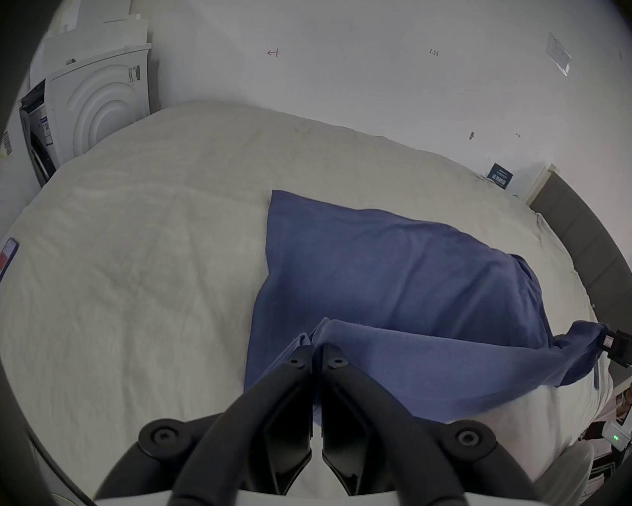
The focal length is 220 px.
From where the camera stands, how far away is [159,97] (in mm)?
758

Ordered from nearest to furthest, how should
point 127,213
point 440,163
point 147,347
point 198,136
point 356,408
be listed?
point 356,408 → point 147,347 → point 127,213 → point 198,136 → point 440,163

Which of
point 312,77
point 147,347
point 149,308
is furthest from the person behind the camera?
point 312,77

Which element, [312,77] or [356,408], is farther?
[312,77]

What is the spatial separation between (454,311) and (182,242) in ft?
1.344

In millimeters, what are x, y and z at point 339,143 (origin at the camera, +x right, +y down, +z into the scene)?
(75, -344, 629)

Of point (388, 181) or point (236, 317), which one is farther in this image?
point (388, 181)

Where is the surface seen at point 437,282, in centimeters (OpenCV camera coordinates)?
(19.7, 4.8, 31.5)

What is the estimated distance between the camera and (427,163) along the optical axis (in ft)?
2.400

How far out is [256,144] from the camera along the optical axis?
0.497m

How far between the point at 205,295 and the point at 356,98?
3.083 feet

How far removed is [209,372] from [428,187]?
651mm

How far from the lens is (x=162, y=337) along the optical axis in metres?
0.187

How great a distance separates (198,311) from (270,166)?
33.1cm

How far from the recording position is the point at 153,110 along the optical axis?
0.803 m

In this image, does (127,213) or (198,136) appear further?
(198,136)

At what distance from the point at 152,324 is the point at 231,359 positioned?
102 millimetres

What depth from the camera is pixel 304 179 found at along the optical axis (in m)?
0.428

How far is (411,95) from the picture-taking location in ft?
2.346

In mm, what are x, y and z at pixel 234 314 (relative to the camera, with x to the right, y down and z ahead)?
(-91, 69, 226)

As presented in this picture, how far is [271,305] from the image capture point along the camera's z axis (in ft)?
0.791

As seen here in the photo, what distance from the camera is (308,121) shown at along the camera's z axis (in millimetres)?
752

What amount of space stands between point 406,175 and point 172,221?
1.951 ft
